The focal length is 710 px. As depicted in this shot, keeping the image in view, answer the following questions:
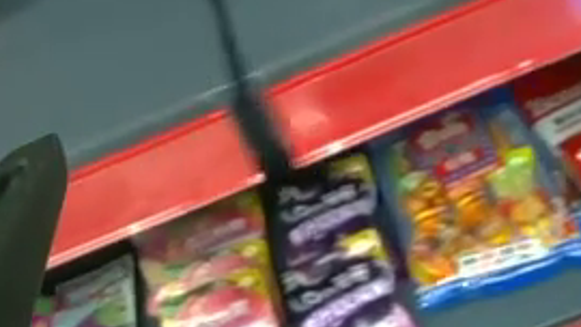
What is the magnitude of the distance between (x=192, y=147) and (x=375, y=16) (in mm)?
101

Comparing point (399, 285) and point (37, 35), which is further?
point (399, 285)

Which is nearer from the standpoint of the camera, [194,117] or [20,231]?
[20,231]

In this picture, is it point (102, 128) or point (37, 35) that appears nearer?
point (102, 128)

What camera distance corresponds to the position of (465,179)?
68.7 centimetres

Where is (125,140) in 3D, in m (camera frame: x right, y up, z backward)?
(-0.076, 0.010, -0.331)

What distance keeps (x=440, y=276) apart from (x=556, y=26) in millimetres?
368

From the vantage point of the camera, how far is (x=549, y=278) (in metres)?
0.634

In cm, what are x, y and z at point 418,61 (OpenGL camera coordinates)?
(5.6, 4.5, -31.6)

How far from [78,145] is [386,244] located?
42.2 centimetres

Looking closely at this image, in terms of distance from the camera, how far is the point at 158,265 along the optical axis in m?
0.774

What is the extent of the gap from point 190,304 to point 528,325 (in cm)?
31.9

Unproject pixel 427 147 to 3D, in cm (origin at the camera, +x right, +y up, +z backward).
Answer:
(13.7, 1.5, -71.7)

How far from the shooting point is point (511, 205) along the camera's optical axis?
0.659m

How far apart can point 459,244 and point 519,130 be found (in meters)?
0.138

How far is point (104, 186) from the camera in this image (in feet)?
1.088

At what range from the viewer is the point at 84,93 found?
1.188ft

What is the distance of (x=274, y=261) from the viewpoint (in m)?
0.734

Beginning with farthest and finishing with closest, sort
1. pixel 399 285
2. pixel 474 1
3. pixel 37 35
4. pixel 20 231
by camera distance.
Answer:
pixel 399 285 > pixel 37 35 > pixel 474 1 > pixel 20 231

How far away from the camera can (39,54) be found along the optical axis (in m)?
0.395

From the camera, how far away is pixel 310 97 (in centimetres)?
32.1

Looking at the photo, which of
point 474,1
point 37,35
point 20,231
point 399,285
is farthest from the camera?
point 399,285

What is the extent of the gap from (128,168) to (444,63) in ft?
0.495
